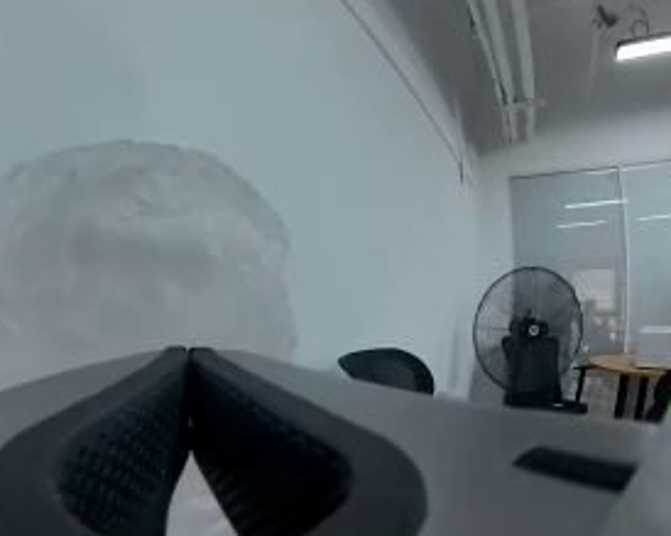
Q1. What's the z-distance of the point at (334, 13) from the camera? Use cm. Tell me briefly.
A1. Approximately 95.8 cm.

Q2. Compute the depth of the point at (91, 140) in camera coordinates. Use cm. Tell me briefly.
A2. 34.8 cm from the camera.

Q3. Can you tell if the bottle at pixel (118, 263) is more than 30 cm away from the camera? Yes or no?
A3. no

